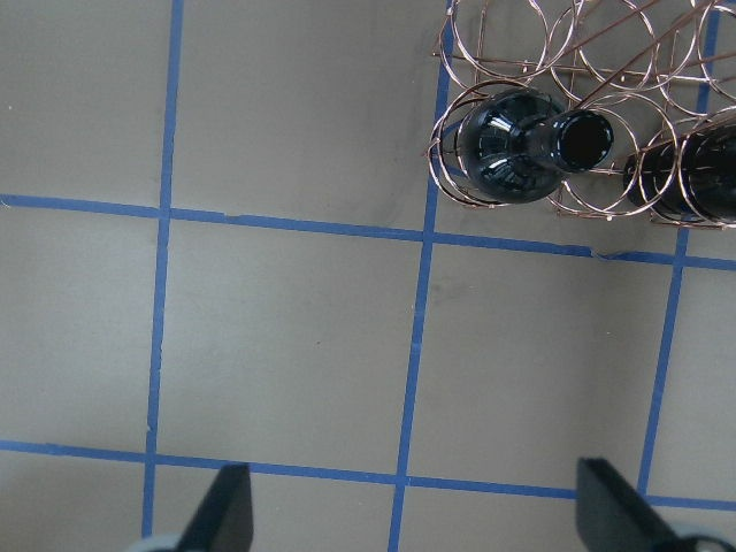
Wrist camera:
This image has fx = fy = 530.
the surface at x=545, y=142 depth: 9.8 in
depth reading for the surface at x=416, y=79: 18.9 in
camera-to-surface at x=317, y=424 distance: 20.4 in
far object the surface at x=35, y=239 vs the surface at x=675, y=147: The surface at x=35, y=239
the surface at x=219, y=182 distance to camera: 19.3 in
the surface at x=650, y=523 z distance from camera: 4.4 in
